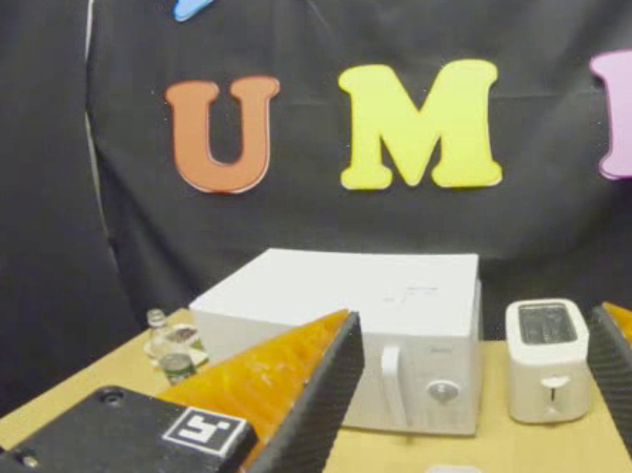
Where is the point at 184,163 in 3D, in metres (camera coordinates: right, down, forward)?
(-0.352, -0.198, 1.164)

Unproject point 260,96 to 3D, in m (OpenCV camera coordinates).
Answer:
(-0.146, -0.370, 1.056)

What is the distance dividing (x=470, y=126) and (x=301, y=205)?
44.5cm

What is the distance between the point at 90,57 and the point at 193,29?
0.392 meters

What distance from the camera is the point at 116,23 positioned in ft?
3.779

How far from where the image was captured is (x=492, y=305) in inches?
39.19

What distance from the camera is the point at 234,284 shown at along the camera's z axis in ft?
2.526

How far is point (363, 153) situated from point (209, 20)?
576 millimetres

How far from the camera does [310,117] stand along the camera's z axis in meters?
1.035

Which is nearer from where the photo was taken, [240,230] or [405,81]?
[405,81]

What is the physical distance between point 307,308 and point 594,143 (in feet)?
2.284

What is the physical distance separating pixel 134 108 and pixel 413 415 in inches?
42.77

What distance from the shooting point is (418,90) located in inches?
37.27

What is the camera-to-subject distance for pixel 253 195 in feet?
3.693

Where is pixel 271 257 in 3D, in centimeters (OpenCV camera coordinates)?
(-8.8, 4.8, 90.0)

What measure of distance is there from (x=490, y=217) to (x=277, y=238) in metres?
0.509

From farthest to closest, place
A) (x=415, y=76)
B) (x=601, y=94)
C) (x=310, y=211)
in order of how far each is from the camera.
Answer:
(x=310, y=211), (x=415, y=76), (x=601, y=94)

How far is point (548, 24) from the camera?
0.795m

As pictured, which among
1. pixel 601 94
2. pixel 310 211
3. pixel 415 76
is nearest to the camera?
pixel 601 94

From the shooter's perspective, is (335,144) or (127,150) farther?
(127,150)

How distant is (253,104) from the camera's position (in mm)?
1067

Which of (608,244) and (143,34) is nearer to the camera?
(608,244)

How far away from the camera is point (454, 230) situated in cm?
98.8
